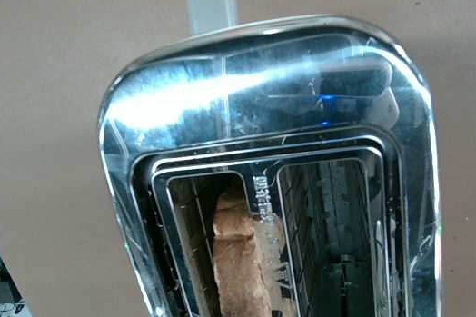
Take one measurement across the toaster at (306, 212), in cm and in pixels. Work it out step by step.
Real span ≈ 14.7 cm
Opposite edges: (118, 223), (438, 206)
Apparent span = √((438 - 118)² + (223 - 206)²) = 320 px
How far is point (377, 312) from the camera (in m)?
0.171
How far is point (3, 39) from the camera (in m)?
0.336
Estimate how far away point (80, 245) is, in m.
0.411
